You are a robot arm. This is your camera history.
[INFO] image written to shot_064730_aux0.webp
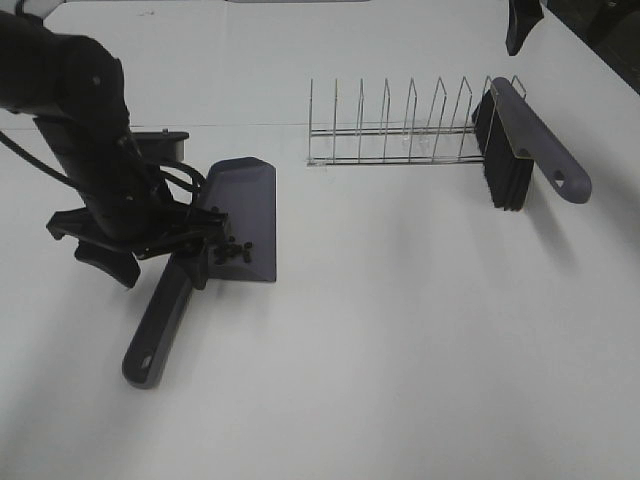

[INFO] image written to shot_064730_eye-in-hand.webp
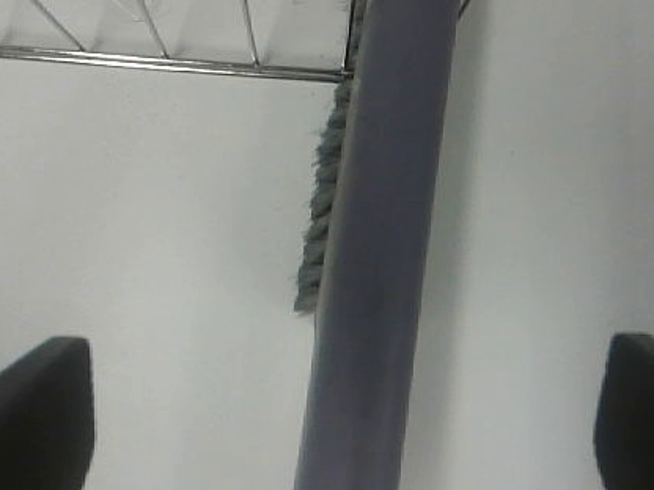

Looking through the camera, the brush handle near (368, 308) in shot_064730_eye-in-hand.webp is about 245 mm away.
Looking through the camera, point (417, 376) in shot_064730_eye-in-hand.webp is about 345 mm away.
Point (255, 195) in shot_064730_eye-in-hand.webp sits 345 mm from the camera.
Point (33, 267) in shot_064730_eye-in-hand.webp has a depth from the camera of 343 mm.
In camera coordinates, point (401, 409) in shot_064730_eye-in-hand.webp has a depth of 241 mm.
